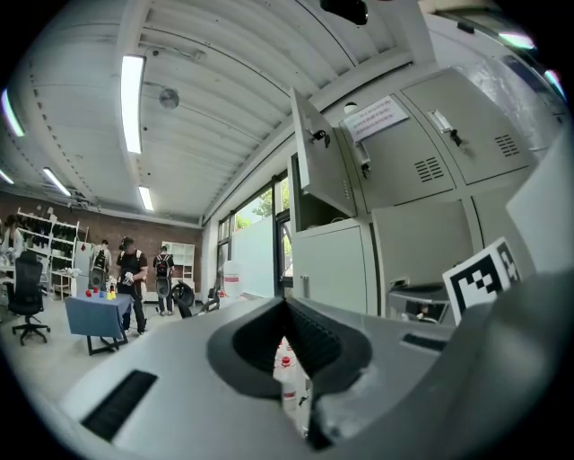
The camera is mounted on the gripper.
The distance from the camera to the spot at pixel column 342, row 164 is 0.41 m.
The range offset of the spot at pixel column 190, row 226 beyond the spot at pixel column 331, row 225 is 3.41 m.
Between the spot at pixel column 264, row 211 and the spot at pixel column 342, row 164, the distance is 1.98 m.
The spot at pixel column 331, row 225 and the spot at pixel column 213, row 296 sit about 3.87 m from each other.
As for the spot at pixel column 213, row 296 and the spot at pixel column 264, row 211, the farther away is the spot at pixel column 213, row 296.
Looking through the camera, the spot at pixel column 175, row 150 is about 1.54 m away.
Seen from the camera, the spot at pixel column 252, row 257 lies at a depth of 2.31 m.
